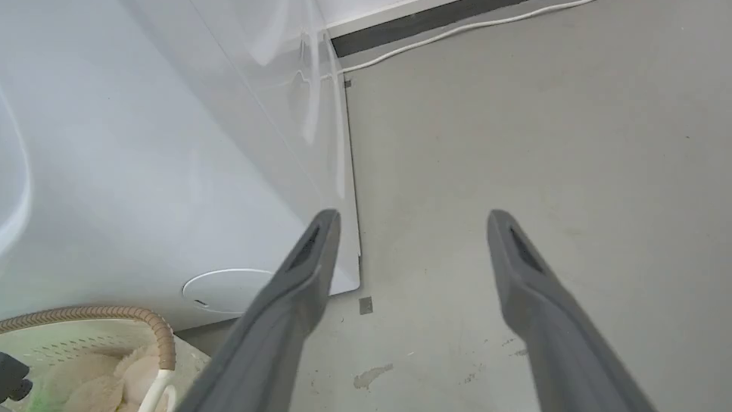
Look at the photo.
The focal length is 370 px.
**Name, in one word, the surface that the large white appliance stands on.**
Floor

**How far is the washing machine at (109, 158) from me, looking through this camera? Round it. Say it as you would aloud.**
ten inches

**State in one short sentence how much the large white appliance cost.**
I can't tell from the photo how much it cost.

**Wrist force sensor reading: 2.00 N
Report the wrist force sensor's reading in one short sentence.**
The wrist force sensor reads 2.00 N.

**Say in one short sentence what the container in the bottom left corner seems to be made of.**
It seems to be made of plastic.

